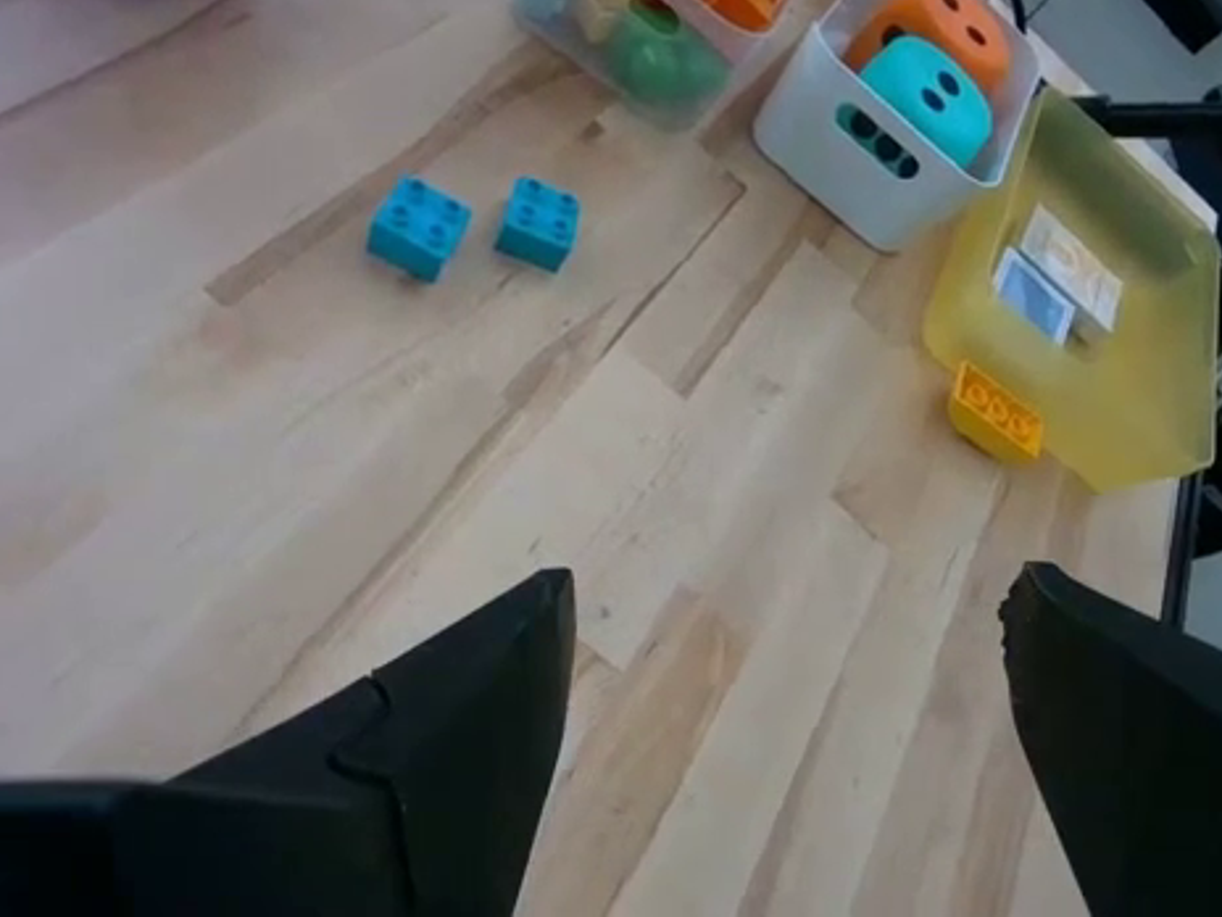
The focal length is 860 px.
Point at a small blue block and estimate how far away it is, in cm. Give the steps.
Location: (420, 222)
Endpoints: (381, 209), (455, 249)
Apparent size = √((455 − 381)² + (249 − 209)²) = 84 px
Physical size ≈ 3.3 cm
Distance from the camera = focal length × physical size ÷ apparent size = 860 × 3.3 ÷ 84 = 33.8 cm
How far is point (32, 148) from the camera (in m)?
0.31
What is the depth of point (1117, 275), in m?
0.65
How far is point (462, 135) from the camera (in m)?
0.41
